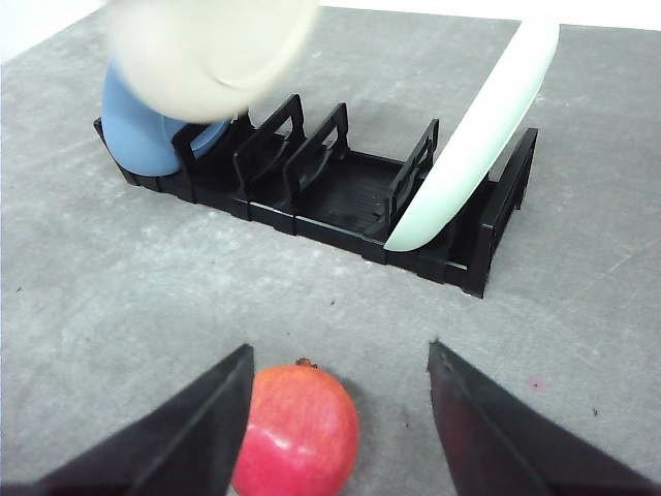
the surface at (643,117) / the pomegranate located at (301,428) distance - 0.46 m
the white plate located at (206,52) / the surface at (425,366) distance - 0.26 m
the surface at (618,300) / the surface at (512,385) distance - 0.11 m
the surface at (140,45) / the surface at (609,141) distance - 0.42 m
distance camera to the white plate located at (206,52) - 0.31 m
